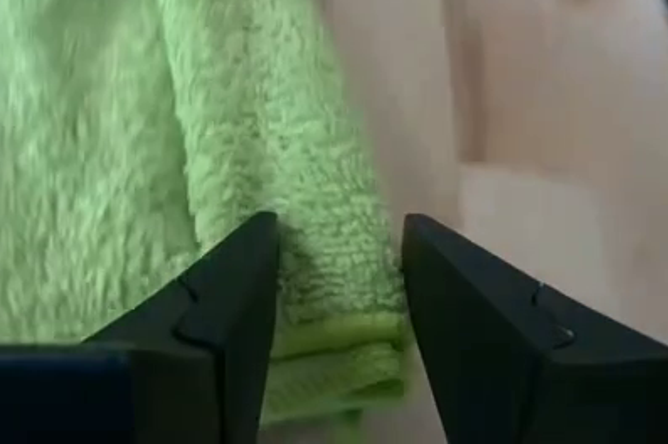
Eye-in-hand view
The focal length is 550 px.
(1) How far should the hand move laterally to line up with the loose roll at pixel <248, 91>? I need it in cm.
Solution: 2.2 cm left
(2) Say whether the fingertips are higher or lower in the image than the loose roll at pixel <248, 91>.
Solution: lower
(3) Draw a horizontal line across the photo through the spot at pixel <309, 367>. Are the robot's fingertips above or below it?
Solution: above
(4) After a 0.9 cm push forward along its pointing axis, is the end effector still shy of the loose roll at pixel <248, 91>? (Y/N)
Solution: Y
